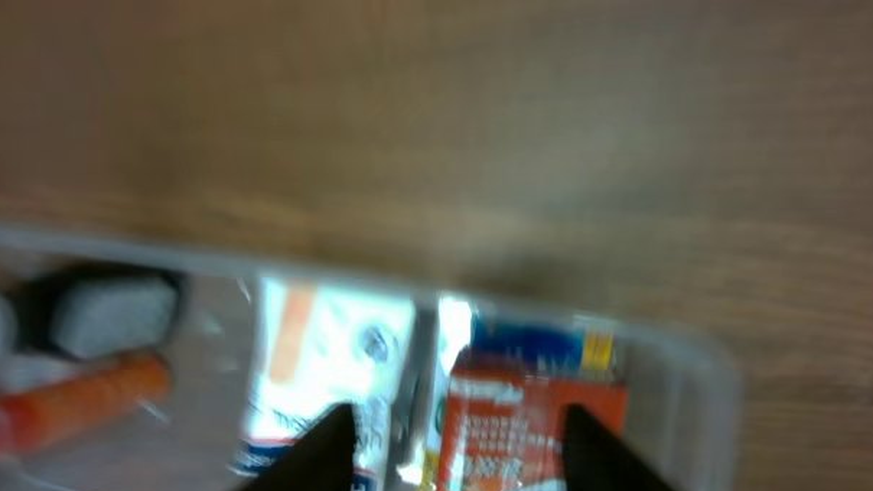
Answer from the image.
how far left-right is the container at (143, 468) relative to the hand
Give it in mm.
left by 198
Is the target, the orange tube at (46, 413), left or right of where the fingers are?
left
Where does the container lie vertically with respect to the gripper's line of approach, according to the wrist camera? Give it in mm.
down by 174
